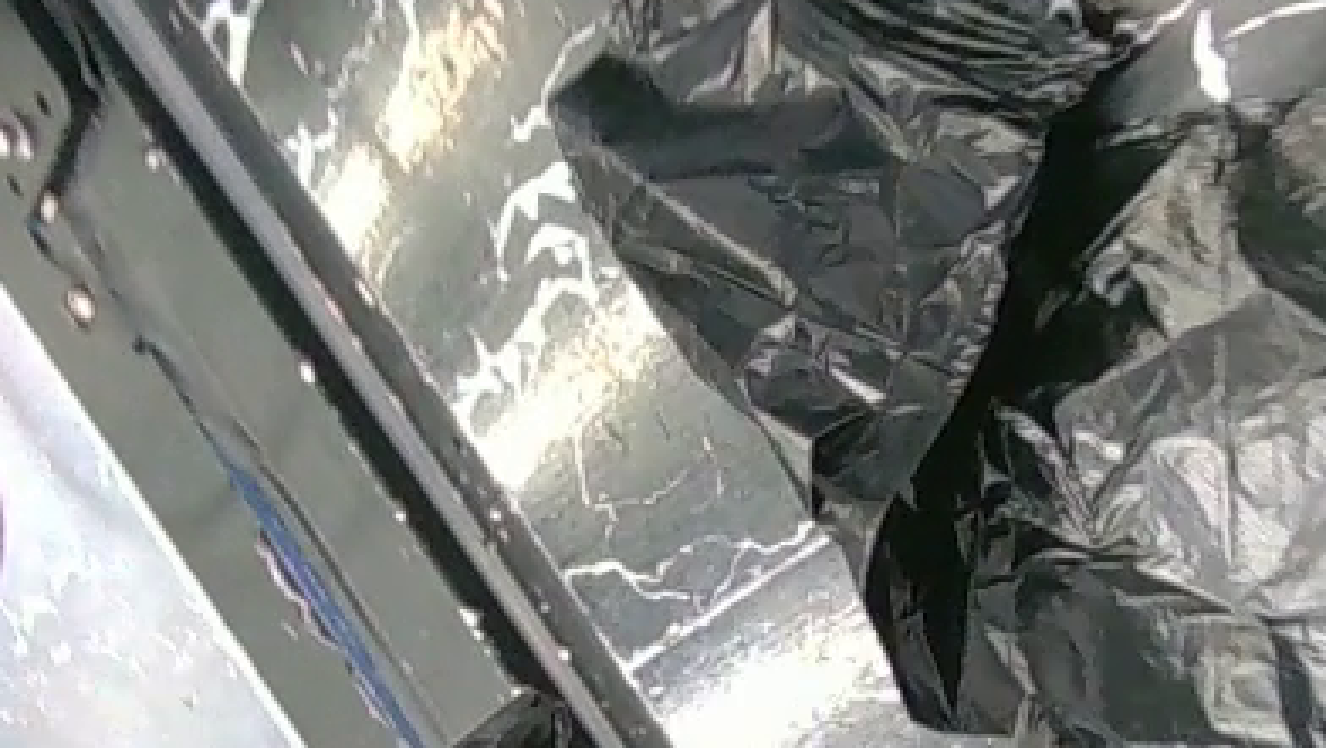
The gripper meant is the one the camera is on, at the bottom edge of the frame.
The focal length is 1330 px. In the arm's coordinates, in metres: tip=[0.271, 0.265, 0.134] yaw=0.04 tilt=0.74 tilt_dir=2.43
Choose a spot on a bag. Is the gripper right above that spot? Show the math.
Bag: at (833, 174)
Going straight down, the gripper lands at: (1173, 446)
Offset right in the image: about -0.060 m
Offset up in the image: about 0.048 m
Image right, in the arm's axes = (cos(yaw), sin(yaw)) = (cos(0.04), sin(0.04)) = (0.999, 0.040)
Image up, in the arm's axes = (-sin(yaw), cos(yaw)) = (-0.040, 0.999)
Move = offset right * image right + offset up * image up = -0.060 * (0.999, 0.040) + 0.048 * (-0.040, 0.999) = (-0.062, 0.046) m
Goal = tip + move = (0.271, 0.265) + (-0.062, 0.046) = (0.209, 0.311) m
Distance to move = sqrt((-0.062)^2 + 0.046^2) = 0.077 m
Lined up (within 0.02 m)? 0.077 >= 0.02, so no
